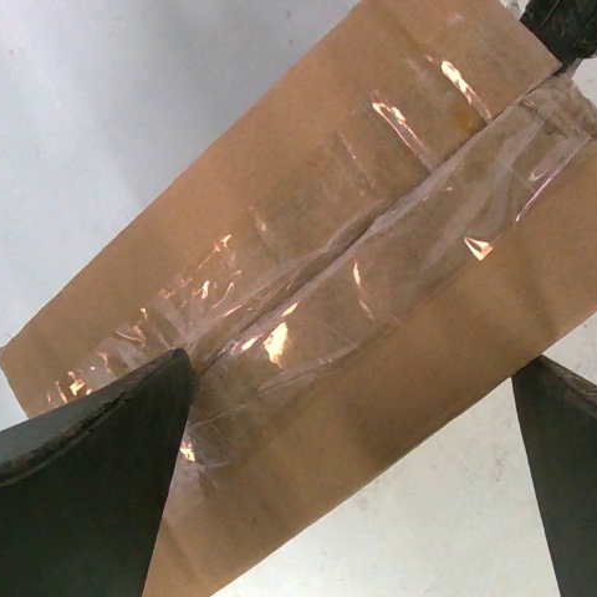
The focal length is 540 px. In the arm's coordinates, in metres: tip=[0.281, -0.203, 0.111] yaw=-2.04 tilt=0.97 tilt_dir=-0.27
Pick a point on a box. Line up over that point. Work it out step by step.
Box: at (421, 212)
Spot straight below the gripper: (351, 363)
Error right in the image ≈ 0.023 m
Error up in the image ≈ 0.036 m
Image right, in the arm's axes = (cos(yaw), sin(yaw)) = (cos(-2.04), sin(-2.04)) = (-0.452, -0.892)
Image up, in the arm's axes = (-sin(yaw), cos(yaw)) = (0.892, -0.452)
Move = error right * image right + error up * image up = 0.023 * (-0.452, -0.892) + 0.036 * (0.892, -0.452) = (0.022, -0.037) m
Target = tip + move = (0.281, -0.203) + (0.022, -0.037) = (0.303, -0.240) m
Distance to move = sqrt(0.022^2 + (-0.037)^2) = 0.043 m
Lined up before the move (within 0.02 m)? 0.043 >= 0.02, so no
